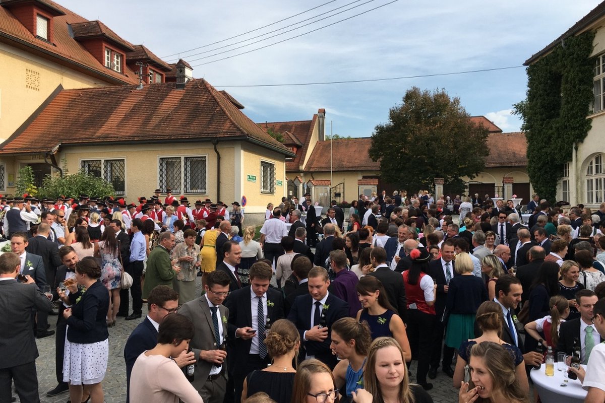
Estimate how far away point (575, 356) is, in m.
4.410
